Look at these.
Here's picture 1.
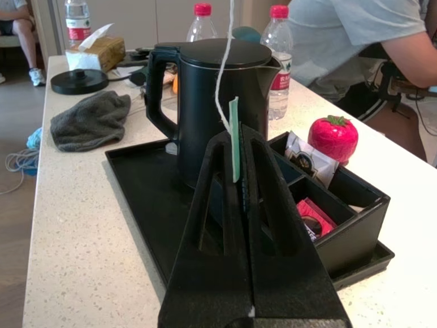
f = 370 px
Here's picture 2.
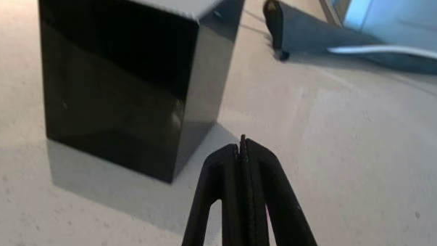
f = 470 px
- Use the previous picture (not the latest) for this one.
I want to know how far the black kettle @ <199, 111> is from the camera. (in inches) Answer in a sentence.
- The black kettle @ <199, 111> appears at a camera distance of 18.6 inches.
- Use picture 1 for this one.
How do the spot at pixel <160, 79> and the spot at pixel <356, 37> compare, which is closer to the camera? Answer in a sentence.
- When the spot at pixel <160, 79> and the spot at pixel <356, 37> are compared by distance to the camera, the closer is the spot at pixel <160, 79>.
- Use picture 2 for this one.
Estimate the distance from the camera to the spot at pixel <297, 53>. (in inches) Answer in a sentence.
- The distance from the camera to the spot at pixel <297, 53> is 26.7 inches.
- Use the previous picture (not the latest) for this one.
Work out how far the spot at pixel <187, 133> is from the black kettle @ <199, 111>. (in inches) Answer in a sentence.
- The spot at pixel <187, 133> and the black kettle @ <199, 111> are 1.8 inches apart.
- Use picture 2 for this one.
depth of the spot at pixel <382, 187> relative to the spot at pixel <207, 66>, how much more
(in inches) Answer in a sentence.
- The difference in camera distance, the spot at pixel <382, 187> minus the spot at pixel <207, 66>, is 3.1 inches.
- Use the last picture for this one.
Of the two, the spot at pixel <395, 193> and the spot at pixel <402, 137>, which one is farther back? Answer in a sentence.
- Of the spot at pixel <395, 193> and the spot at pixel <402, 137>, the more distant from the viewpoint is the spot at pixel <402, 137>.
